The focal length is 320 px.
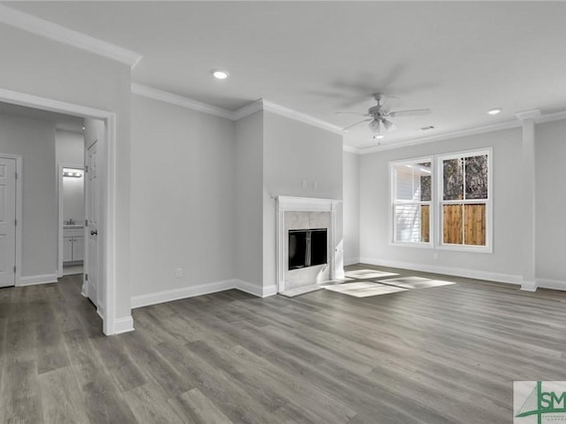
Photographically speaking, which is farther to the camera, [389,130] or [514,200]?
[514,200]

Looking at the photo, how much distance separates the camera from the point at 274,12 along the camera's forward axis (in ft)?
8.37

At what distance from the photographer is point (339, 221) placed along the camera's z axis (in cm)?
605

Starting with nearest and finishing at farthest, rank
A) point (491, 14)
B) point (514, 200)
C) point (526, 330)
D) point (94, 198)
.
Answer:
1. point (491, 14)
2. point (526, 330)
3. point (94, 198)
4. point (514, 200)

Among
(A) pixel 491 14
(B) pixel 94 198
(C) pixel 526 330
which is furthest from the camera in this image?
(B) pixel 94 198

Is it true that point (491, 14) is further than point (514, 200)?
No

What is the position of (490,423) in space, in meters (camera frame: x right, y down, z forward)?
(1.17, 1.19, 1.74)

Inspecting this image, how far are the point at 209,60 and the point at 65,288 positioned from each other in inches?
167

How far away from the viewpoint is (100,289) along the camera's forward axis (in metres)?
3.71

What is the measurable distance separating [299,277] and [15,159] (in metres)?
5.00

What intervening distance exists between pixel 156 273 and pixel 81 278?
271 cm

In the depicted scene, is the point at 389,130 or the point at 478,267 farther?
the point at 478,267

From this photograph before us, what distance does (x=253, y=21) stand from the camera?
268cm

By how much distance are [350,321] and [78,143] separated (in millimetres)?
6283

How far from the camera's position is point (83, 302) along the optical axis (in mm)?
4383

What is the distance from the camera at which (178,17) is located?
104 inches

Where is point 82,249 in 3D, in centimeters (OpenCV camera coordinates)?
(-445, 83, 730)

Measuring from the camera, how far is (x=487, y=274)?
561 centimetres

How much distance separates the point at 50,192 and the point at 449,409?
6427 mm

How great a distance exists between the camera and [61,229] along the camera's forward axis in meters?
6.03

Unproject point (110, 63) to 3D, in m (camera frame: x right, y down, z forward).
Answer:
(-1.67, -1.45, 3.18)

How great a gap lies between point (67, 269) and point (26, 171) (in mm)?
2358

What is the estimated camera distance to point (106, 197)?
10.4 feet
